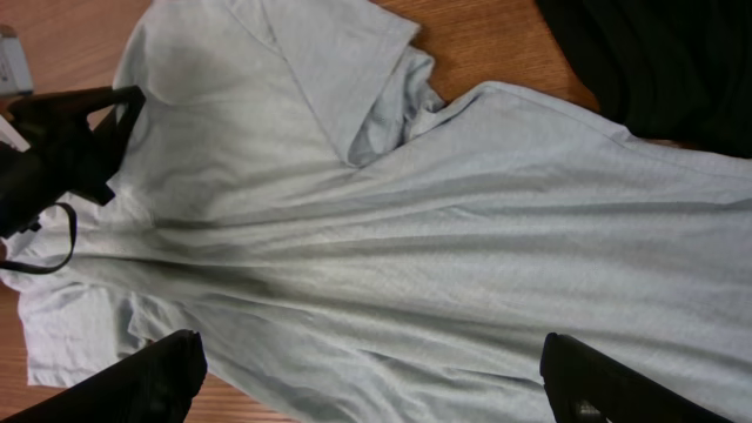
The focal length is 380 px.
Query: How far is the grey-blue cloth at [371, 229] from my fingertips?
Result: I estimate 0.212 m.
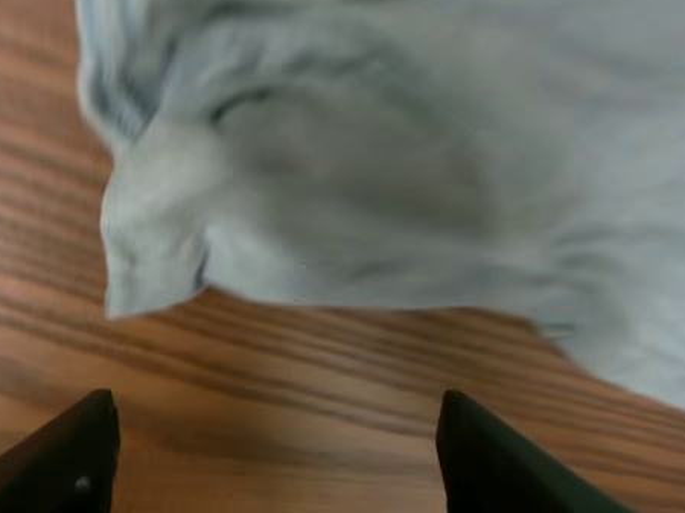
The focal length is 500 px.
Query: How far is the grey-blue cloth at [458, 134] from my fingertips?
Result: I estimate 0.115 m.
